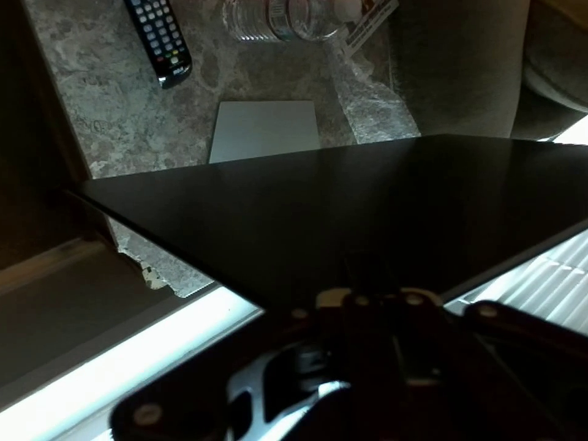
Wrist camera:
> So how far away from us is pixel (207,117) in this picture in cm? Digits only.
57.8
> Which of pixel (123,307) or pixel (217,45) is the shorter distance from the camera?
pixel (217,45)
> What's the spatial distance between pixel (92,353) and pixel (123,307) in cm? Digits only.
12.2
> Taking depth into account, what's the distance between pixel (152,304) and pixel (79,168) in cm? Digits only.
29.4
